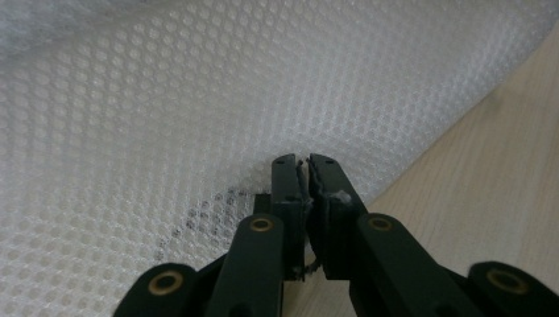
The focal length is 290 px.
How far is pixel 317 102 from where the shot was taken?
10.3cm

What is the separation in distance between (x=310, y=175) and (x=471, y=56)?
9.1cm

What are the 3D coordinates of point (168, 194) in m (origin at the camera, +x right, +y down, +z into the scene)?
(-0.037, 0.012, 0.094)

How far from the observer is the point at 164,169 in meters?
0.095

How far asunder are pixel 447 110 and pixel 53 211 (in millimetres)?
149

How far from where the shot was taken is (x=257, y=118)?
10.2cm

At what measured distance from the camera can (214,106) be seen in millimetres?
98

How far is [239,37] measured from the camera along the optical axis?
0.313 ft

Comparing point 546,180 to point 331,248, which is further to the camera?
point 546,180

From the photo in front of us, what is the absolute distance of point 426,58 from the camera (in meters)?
0.109

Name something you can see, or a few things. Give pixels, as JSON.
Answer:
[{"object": "mesh", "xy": [165, 99]}]

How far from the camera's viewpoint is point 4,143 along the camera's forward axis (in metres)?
0.083

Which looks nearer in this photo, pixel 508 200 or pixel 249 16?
pixel 249 16

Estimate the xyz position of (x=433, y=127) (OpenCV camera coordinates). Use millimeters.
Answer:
(62, -13, 116)

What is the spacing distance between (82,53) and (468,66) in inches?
5.67

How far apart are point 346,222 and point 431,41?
0.082 meters

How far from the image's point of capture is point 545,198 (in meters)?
0.124

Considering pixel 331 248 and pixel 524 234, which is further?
pixel 524 234
